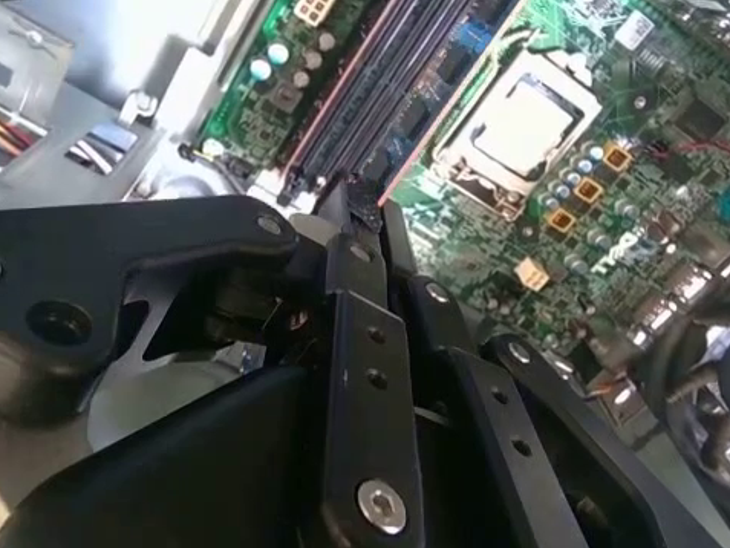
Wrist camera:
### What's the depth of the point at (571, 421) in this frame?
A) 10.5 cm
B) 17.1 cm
A)

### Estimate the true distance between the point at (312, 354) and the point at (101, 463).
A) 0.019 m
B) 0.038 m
B)

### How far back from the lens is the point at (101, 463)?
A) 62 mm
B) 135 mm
A)

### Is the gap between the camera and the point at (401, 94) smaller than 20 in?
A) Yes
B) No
A)

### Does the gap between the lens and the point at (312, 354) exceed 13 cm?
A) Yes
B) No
B)

